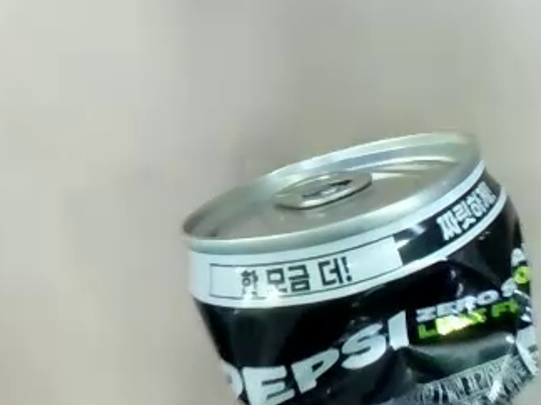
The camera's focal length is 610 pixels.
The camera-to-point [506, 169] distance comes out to 157 mm.
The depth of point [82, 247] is 194 mm.
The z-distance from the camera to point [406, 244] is 99 mm.
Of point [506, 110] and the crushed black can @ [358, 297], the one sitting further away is point [506, 110].
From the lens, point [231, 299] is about 106 mm away.
